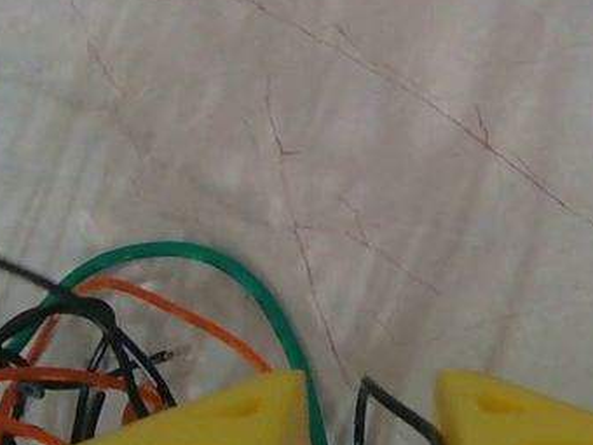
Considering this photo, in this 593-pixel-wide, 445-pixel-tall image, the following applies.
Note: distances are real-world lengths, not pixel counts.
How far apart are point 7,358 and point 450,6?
10.7cm

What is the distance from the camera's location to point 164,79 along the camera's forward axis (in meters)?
0.144

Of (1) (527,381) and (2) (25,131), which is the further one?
(2) (25,131)

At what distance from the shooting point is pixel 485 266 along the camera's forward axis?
12.3 cm

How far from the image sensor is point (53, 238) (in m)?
0.152

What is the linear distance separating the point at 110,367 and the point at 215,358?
22 mm

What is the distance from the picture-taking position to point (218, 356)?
139mm

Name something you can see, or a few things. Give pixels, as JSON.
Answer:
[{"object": "black cable", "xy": [402, 412]}, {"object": "green cable", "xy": [185, 248]}]

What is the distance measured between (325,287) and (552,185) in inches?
1.81

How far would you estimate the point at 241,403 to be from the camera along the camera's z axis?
3.33 inches

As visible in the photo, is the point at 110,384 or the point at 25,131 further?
the point at 25,131

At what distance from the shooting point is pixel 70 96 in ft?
0.497

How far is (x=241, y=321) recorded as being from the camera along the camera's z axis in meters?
0.138

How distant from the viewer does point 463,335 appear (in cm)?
12.4

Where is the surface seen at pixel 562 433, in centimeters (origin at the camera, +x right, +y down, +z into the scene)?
(2.8, 2.2, 7.2)

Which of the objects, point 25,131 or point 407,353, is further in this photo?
point 25,131

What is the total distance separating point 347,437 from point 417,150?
54 mm

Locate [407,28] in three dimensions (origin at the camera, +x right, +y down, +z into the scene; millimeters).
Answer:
(21, -37, 128)
